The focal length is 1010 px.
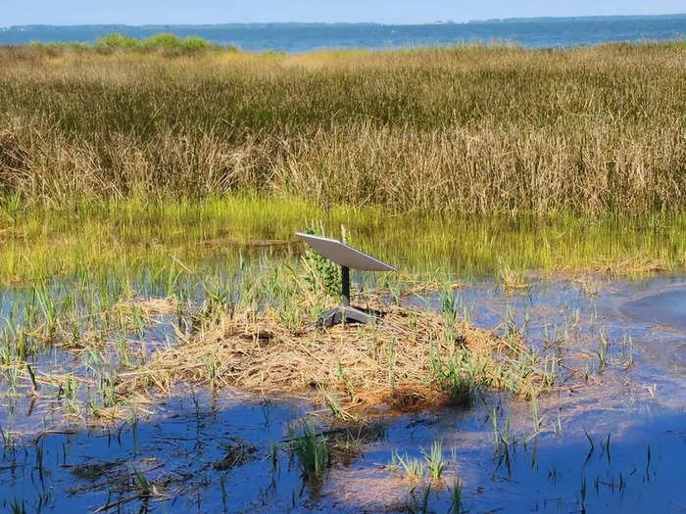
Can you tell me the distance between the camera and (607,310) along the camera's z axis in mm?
7492

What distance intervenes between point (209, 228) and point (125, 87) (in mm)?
8538

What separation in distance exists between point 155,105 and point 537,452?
39.4 ft

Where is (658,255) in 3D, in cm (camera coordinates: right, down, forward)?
(292, -2, 934)

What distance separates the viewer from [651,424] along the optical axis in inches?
205

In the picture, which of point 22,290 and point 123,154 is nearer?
point 22,290

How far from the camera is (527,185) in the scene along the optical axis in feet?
37.3

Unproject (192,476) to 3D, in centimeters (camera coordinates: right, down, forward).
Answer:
(-70, 102, 467)

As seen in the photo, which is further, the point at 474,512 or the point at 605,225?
the point at 605,225

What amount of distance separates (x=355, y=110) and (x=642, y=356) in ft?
33.8

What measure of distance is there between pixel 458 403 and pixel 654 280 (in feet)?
11.6

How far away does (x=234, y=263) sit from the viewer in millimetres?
9445

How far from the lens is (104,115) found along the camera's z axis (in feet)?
49.6

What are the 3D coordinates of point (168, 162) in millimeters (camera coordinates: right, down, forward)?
(-2178, -1183, 12555)

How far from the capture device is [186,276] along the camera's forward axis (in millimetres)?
8930

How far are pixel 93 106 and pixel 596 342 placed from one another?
37.5 ft

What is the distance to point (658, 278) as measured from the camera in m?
8.51

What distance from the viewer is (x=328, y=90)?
59.6 feet

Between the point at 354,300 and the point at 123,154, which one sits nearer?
the point at 354,300

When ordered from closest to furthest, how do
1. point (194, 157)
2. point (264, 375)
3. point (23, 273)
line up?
1. point (264, 375)
2. point (23, 273)
3. point (194, 157)

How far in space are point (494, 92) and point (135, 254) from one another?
9.25m

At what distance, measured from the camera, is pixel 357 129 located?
1348 cm

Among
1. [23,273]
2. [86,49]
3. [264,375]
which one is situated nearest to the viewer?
[264,375]
